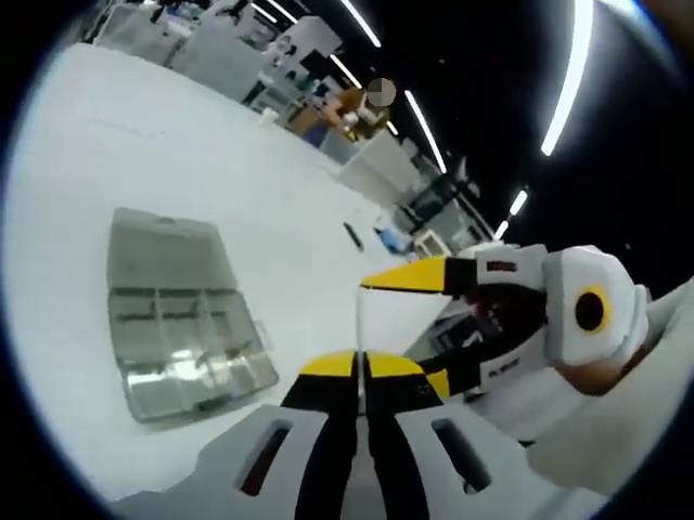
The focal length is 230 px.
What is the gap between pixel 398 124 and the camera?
468.4cm

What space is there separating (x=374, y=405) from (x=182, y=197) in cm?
40.6

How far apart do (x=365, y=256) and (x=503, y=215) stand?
18.053ft

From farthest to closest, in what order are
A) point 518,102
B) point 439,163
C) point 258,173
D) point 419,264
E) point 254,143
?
point 439,163, point 518,102, point 254,143, point 258,173, point 419,264

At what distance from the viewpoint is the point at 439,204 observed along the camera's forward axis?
2104mm

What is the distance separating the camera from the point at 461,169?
1.97 m

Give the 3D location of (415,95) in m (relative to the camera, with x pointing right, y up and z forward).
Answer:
(1.281, 3.431, 4.080)

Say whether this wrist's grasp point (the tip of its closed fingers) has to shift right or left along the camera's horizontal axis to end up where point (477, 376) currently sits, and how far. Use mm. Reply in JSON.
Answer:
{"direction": "right", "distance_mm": 75}

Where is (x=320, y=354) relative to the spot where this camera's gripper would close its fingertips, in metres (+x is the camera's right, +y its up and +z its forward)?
(-0.056, -0.113, 0.216)

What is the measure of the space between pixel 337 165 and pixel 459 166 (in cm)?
123.3

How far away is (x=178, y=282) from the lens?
0.665 feet

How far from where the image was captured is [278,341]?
0.30 m

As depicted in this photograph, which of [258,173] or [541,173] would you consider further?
[541,173]

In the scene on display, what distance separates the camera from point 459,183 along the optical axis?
78.78 inches

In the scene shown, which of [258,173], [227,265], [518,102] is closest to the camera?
[227,265]

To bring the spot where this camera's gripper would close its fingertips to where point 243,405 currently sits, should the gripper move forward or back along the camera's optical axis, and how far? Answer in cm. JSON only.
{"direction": "forward", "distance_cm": 6.7}

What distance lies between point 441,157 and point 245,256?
5.71m

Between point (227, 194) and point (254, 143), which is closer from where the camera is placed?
point (227, 194)

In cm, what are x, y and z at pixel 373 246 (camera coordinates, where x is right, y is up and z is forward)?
(6.4, 2.4, 90.5)

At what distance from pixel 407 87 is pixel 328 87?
168.9 centimetres

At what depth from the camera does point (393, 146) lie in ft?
3.87

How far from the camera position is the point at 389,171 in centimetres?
136.9

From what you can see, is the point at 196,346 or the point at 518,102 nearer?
the point at 196,346

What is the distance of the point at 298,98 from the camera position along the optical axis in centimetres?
235.1

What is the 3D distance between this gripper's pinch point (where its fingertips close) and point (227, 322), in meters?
0.18

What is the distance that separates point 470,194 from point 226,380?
6041 mm

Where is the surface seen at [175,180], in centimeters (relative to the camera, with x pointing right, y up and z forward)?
(-32.2, 12.8, 29.8)
